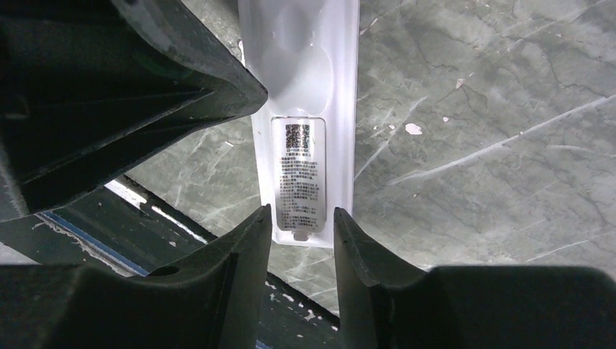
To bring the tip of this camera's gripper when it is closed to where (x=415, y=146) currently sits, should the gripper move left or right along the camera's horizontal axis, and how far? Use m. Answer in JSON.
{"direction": "right", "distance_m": 0.057}

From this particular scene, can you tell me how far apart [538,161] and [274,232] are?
0.446 ft

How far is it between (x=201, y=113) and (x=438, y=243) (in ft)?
0.489

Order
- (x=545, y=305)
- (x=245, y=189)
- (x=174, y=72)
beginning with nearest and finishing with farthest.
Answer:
(x=545, y=305) < (x=174, y=72) < (x=245, y=189)

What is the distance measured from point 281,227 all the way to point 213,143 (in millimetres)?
62

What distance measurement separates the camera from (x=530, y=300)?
3.1cm

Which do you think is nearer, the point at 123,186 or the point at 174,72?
the point at 174,72

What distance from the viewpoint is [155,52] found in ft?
0.216

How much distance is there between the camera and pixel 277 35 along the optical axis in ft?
0.403

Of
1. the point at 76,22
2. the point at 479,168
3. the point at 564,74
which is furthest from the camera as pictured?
the point at 479,168

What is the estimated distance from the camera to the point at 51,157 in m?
0.064

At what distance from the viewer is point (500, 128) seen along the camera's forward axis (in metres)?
0.148

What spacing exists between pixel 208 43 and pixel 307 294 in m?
0.190

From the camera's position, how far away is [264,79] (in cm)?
13.2

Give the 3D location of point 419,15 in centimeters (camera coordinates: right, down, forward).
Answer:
(4.5, -6.6, 13.2)

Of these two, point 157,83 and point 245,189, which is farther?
point 245,189

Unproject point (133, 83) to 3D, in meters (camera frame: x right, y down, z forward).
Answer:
(-0.042, -0.021, 0.073)

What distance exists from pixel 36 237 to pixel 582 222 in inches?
13.74

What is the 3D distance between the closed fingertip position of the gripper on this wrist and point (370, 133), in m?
0.053

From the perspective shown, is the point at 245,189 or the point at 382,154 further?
the point at 245,189

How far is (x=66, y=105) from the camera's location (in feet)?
0.220

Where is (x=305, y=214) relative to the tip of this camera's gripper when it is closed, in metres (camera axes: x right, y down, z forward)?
(0.002, 0.001, 0.003)

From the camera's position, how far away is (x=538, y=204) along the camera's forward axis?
0.163 m

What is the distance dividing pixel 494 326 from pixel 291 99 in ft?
0.384

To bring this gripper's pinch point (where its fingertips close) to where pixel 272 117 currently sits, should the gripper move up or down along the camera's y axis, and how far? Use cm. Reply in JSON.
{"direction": "up", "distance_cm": 4.3}

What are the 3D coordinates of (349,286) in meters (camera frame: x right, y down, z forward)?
(0.009, 0.028, 0.077)

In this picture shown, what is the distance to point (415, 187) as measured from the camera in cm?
16.9
